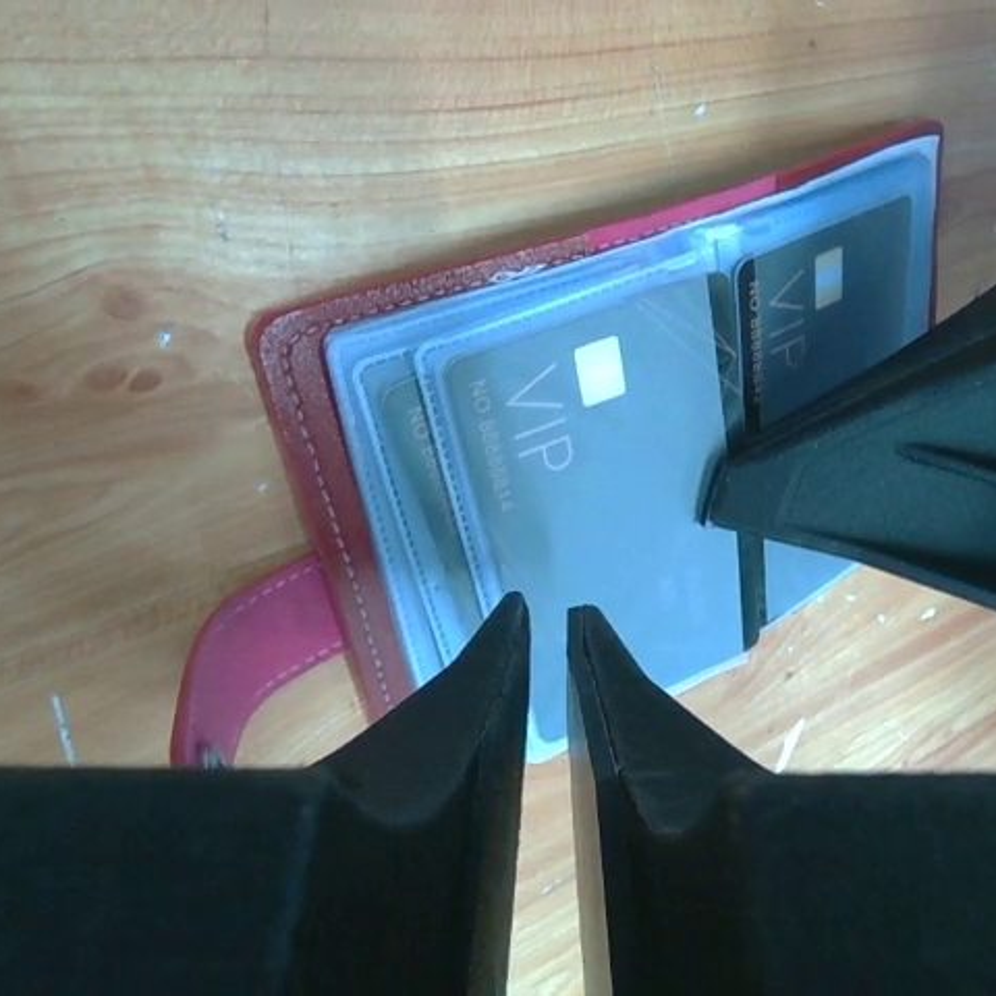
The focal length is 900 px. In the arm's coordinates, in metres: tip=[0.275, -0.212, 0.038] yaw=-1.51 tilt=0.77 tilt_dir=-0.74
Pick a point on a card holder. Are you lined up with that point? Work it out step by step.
Card holder: pixel (416, 561)
Spot straight below the gripper: (488, 576)
Offset right in the image ≈ -0.014 m
Offset up in the image ≈ 0.006 m
Image right, in the arm's axes = (cos(yaw), sin(yaw)) = (cos(-1.51), sin(-1.51)) = (0.061, -0.998)
Image up, in the arm's axes = (-sin(yaw), cos(yaw)) = (0.998, 0.061)
Move = offset right × image right + offset up × image up = -0.014 × (0.061, -0.998) + 0.006 × (0.998, 0.061) = (0.005, 0.014) m
Goal = tip + move = (0.275, -0.212) + (0.005, 0.014) = (0.280, -0.198) m
Distance to move = √(0.005² + 0.014²) = 0.015 m
Lined up (within 0.02 m)? 0.015 < 0.02, so yes
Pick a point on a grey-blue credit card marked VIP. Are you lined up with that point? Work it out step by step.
Grey-blue credit card marked VIP: pixel (575, 409)
Spot straight below the gripper: (488, 576)
Offset right in the image ≈ 0.018 m
Offset up in the image ≈ 0.029 m
Image right, in the arm's axes = (cos(yaw), sin(yaw)) = (cos(-1.51), sin(-1.51)) = (0.061, -0.998)
Image up, in the arm's axes = (-sin(yaw), cos(yaw)) = (0.998, 0.061)
Move = offset right × image right + offset up × image up = 0.018 × (0.061, -0.998) + 0.029 × (0.998, 0.061) = (0.030, -0.016) m
Goal = tip + move = (0.275, -0.212) + (0.030, -0.016) = (0.305, -0.228) m
Distance to move = √(0.030² + (-0.016)²) = 0.034 m
Lined up (within 0.02 m)? 0.034 ≥ 0.02, so no
